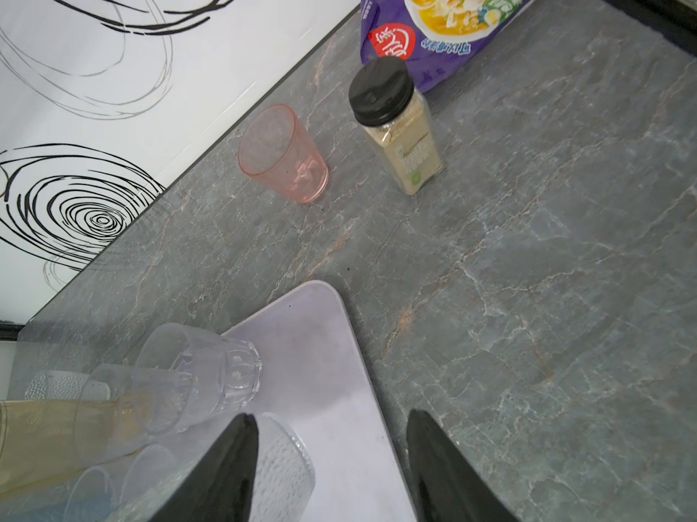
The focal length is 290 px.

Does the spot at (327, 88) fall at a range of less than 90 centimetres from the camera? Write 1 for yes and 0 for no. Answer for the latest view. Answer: 1
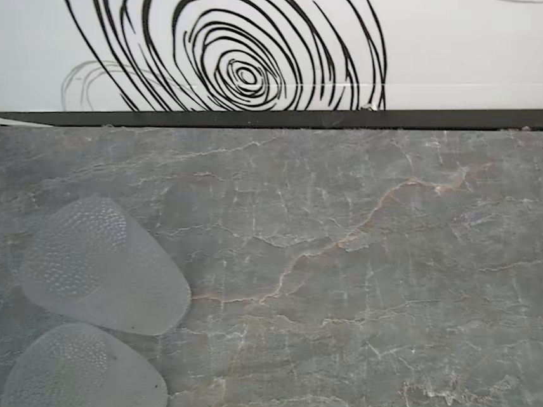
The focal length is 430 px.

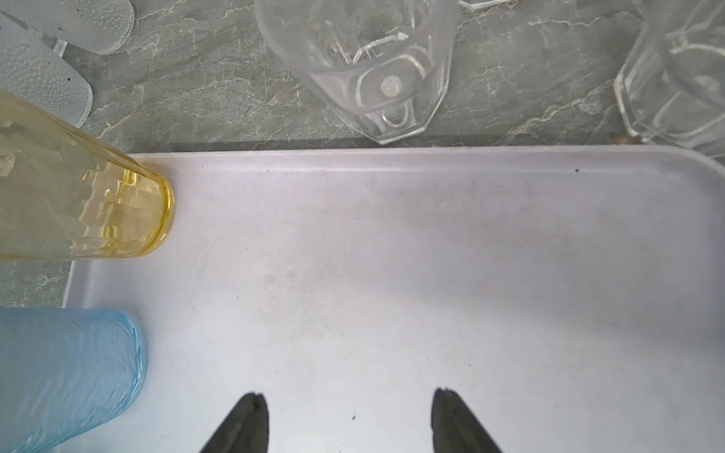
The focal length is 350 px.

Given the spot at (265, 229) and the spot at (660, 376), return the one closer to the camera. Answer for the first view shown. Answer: spot at (660, 376)
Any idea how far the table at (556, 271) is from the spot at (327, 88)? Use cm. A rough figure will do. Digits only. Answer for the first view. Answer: 32
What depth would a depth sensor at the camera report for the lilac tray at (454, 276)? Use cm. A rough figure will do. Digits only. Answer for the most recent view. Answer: 19
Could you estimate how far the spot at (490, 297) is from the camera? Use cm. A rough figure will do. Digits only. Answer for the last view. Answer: 18
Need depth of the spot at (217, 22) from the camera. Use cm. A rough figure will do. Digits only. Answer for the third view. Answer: 26
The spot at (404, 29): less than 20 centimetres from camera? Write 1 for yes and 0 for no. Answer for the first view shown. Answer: 0
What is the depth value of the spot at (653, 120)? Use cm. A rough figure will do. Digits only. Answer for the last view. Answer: 17
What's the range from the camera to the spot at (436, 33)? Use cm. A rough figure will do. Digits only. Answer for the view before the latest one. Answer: 37
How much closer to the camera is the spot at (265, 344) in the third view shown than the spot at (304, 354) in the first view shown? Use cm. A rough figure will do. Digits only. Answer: 7
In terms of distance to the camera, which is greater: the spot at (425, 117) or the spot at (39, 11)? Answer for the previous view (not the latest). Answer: spot at (39, 11)
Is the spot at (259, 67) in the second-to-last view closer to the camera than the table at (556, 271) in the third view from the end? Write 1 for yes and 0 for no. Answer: 0
